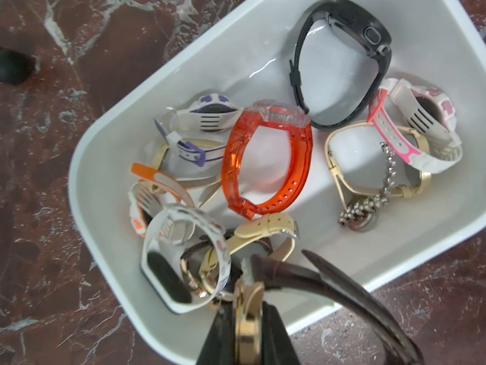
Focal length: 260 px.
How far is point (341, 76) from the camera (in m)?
0.195
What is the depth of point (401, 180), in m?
0.187
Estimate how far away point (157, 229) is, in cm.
18.7
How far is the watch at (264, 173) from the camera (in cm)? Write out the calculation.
Physical span ≈ 7.3 cm
Opposite edges: (255, 215), (280, 102)
Span in the image = √((280 - 255)² + (215 - 102)²) = 116 px
Distance = focal length · physical span / span in the image = 260 · 7.3 / 116 = 16.4 cm
